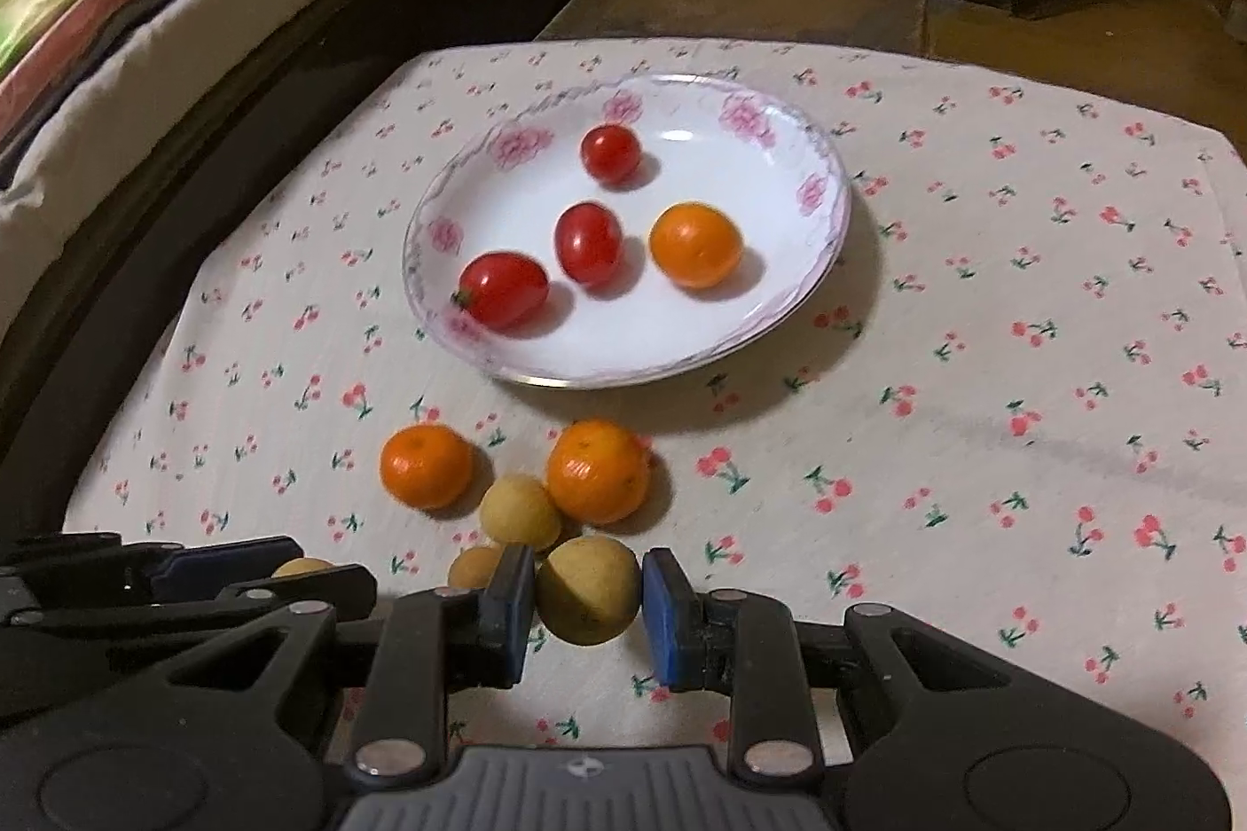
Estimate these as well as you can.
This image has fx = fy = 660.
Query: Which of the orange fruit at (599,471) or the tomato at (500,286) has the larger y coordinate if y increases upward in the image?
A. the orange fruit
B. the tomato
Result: B. the tomato
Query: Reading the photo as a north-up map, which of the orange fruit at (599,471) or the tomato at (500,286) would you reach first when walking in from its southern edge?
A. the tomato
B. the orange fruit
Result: B. the orange fruit
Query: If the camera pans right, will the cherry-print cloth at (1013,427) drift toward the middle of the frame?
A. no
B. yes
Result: B. yes
